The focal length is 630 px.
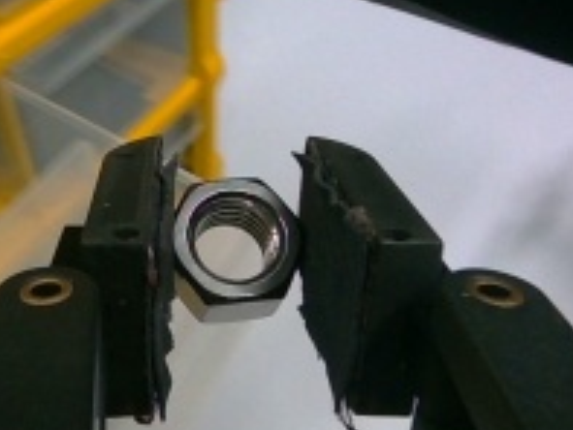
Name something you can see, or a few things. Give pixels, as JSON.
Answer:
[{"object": "steel nut", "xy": [231, 248]}]

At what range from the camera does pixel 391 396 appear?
87 mm

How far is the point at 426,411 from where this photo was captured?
79 mm

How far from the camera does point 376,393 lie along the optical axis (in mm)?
86

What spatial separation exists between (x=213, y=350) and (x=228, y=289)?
0.907ft

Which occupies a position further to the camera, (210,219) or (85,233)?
(210,219)

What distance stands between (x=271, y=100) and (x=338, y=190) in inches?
16.77

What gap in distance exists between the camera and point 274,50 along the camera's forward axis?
549 mm

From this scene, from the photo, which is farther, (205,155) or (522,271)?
(522,271)

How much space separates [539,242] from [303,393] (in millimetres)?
192

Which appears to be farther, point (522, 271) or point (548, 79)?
point (548, 79)

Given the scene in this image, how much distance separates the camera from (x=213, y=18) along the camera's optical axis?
1.040 ft

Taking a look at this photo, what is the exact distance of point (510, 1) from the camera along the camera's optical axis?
74.2 cm

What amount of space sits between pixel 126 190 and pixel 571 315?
1.240 ft

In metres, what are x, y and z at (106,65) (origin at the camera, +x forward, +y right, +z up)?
(0.275, -0.082, 0.068)

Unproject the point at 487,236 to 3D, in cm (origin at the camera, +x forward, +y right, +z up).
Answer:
(44.2, 12.7, -1.3)

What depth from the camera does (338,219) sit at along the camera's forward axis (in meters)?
0.089

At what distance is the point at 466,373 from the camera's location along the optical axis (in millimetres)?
68
